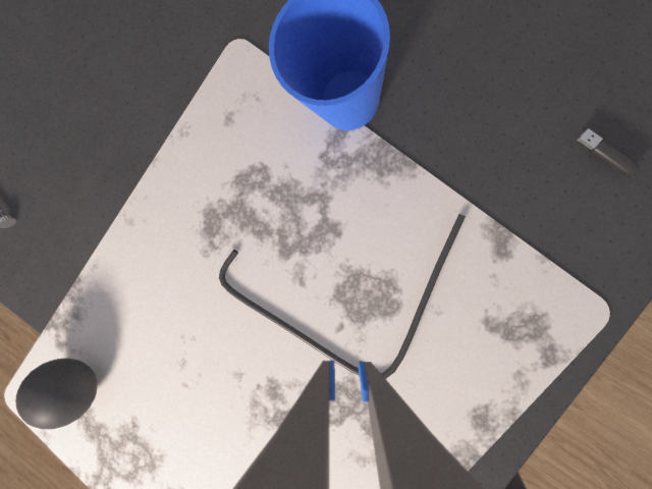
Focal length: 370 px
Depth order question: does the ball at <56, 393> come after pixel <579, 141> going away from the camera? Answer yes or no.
yes
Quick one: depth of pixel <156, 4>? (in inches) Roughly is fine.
Looks like 13in.
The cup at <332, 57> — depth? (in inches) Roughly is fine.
The camera is 10in from the cup at <332, 57>.
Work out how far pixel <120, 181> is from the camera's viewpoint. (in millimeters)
It's 331mm away.
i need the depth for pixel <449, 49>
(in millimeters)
About 273mm.
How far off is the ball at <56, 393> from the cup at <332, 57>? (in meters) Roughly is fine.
About 0.34m, straight-line.
